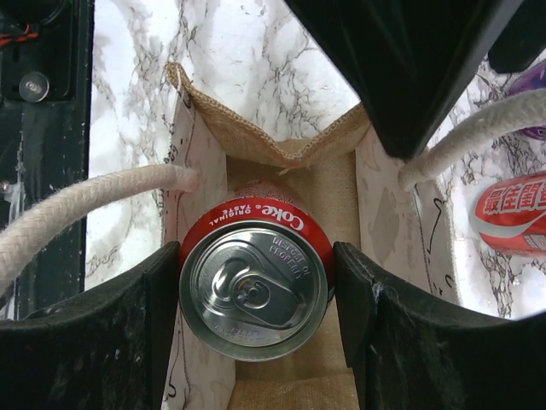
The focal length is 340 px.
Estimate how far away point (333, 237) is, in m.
0.30
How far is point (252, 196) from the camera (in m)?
0.13
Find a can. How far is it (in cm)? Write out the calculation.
Pixel: (257, 278)
Edges: (208, 211), (302, 344)
Size in pixels = √((302 − 208)² + (344 − 211)²) = 163 px
Physical size ≈ 6.0 cm
Depth = focal length × physical size / size in pixels = 340 × 6.0 / 163 = 12.5 cm
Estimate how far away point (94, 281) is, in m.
0.31
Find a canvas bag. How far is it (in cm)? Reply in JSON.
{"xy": [342, 172], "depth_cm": 30.3}
